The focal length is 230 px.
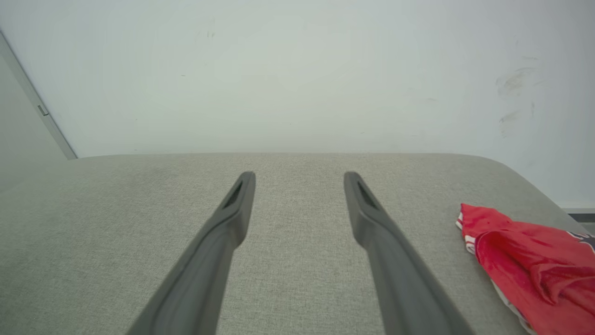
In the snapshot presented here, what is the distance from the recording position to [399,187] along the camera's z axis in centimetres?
37.2

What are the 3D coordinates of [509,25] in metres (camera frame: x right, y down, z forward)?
(0.468, -0.304, 0.472)

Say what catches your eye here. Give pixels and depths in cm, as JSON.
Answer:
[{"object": "plain white wall", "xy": [297, 75], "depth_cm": 58.7}, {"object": "garment", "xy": [525, 260], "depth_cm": 21.3}]

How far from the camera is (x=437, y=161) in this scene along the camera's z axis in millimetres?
445

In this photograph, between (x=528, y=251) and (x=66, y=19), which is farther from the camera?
(x=66, y=19)

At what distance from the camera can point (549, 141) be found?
1.892 feet

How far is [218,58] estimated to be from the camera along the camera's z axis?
23.45 inches

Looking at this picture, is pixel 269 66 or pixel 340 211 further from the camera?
pixel 269 66

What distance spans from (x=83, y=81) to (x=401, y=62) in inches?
36.31

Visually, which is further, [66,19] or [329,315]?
[66,19]

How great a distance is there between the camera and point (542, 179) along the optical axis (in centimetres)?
63.3

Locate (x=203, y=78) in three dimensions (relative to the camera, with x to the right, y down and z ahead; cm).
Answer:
(-25.5, -23.8, 62.5)

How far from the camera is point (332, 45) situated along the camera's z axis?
54.3 centimetres

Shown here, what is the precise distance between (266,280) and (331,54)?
51.3 cm

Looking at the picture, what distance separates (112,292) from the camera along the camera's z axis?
24.5cm

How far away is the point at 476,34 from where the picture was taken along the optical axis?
49.0 cm

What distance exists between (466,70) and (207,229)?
0.673m

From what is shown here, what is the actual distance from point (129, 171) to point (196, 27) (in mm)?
386
